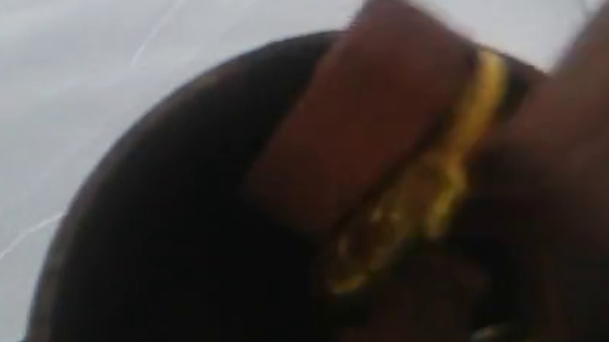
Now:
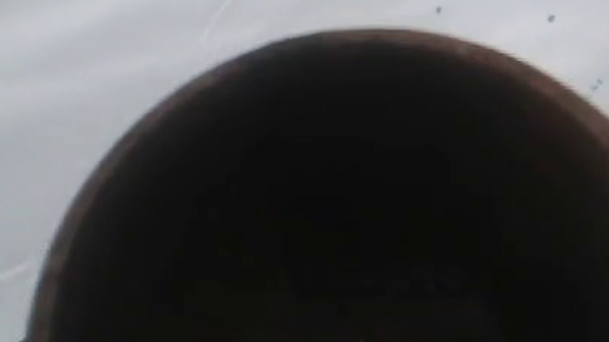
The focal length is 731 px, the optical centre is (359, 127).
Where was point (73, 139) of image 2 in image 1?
out of view
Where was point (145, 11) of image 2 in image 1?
[75, 29]
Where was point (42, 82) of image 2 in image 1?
out of view
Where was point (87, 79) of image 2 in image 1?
[8, 98]
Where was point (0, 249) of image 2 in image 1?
out of view
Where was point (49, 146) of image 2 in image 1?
out of view
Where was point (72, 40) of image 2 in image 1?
out of view
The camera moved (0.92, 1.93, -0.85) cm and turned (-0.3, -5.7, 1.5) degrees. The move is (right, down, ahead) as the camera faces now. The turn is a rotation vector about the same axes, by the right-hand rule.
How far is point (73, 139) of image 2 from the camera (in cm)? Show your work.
Match in image 1: out of view, so can't triangulate
Estimated depth ≈ 57.7 cm
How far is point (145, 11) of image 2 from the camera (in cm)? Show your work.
Match in image 1: (75, 29)
Lens distortion: small
Corrected for the turn = (75, 29) rotated by (0.3, 5.7, -1.5) degrees = (153, 35)
Disparity in y = 35 - 11 = 24 px
Pixels from centre = 35 - 127 = -92 px
Depth = (focal length × move down - pixels from centre × move ahead) / disparity = (731 × 1.93 - (-92) × (-0.85)) / 24 = (1410.83 - 78.2) / 24 = 1332.63 / 24 = 55.5 cm
